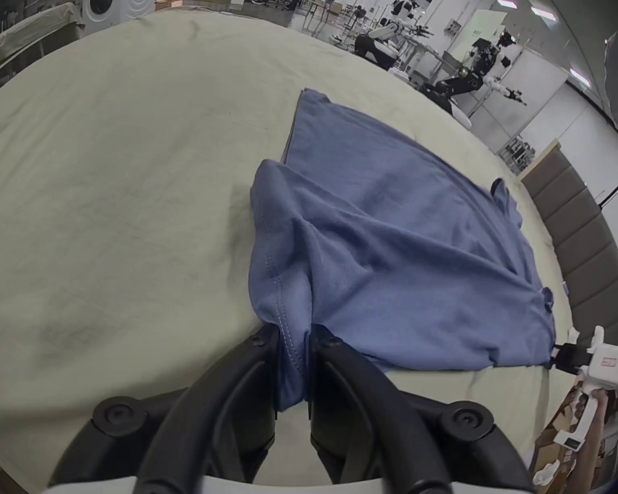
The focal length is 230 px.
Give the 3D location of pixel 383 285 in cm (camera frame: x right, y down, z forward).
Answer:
(5.5, 2.9, 16.2)

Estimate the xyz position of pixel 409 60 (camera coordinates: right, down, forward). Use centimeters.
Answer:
(175.4, -305.6, 272.0)

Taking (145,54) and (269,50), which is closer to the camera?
(145,54)

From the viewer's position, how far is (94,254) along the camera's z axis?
100 millimetres

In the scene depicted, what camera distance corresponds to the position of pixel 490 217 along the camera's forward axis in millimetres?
328

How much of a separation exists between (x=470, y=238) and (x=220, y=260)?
287mm

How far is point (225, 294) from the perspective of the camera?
0.125 meters

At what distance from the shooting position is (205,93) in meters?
0.206

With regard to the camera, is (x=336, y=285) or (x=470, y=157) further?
(x=470, y=157)

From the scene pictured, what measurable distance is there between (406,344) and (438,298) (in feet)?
0.199

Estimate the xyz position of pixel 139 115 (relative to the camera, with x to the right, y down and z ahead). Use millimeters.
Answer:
(-167, -127, 157)

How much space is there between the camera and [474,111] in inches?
95.63

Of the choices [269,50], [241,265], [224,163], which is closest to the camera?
[241,265]

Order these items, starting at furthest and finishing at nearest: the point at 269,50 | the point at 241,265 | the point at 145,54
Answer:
the point at 269,50, the point at 145,54, the point at 241,265

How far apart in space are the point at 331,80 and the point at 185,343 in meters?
0.470

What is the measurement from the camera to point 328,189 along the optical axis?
182 millimetres

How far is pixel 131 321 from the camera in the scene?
96mm

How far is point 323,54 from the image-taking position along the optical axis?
18.83 inches

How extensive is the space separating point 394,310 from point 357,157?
0.171m

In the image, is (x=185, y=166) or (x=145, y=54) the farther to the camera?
(x=145, y=54)

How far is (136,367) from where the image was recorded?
8.7 centimetres

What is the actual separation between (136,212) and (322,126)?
22.0cm

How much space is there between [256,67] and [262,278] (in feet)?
1.143
